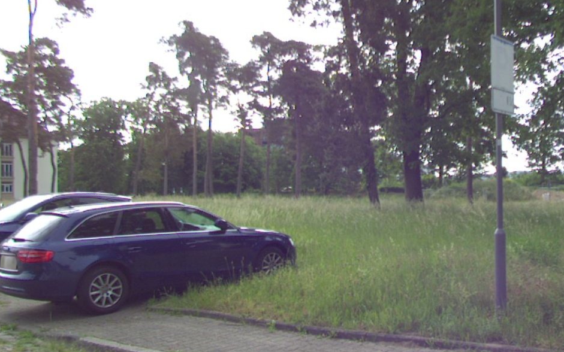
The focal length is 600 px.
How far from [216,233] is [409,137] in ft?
78.8

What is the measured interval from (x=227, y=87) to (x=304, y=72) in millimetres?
9125

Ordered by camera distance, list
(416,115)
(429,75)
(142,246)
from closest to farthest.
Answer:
(142,246) < (429,75) < (416,115)

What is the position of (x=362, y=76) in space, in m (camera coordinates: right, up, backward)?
(3.93, 4.65, -28.60)

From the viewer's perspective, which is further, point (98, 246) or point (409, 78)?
point (409, 78)

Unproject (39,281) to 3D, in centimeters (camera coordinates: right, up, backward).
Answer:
(-294, -127, -779)

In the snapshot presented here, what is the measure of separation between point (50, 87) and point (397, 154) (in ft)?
146

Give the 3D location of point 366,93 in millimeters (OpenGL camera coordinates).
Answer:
(4171, 3913, -28882)

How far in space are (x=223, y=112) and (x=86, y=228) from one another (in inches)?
2579

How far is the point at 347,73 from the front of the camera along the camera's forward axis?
28.7m

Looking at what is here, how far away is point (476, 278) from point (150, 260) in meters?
4.48

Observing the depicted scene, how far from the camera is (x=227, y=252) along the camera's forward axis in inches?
370

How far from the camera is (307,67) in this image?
69628 millimetres

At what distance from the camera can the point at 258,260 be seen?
978 centimetres

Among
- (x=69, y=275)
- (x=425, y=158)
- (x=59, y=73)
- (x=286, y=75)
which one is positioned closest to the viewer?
(x=69, y=275)

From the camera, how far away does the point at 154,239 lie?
28.5 ft

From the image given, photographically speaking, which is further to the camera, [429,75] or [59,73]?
[59,73]

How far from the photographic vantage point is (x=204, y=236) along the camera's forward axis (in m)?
9.22

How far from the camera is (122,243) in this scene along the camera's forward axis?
8459mm

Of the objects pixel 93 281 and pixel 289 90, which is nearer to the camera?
pixel 93 281

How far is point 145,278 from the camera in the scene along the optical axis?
8.57m

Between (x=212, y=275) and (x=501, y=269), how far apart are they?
436cm

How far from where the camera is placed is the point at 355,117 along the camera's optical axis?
29.2 m
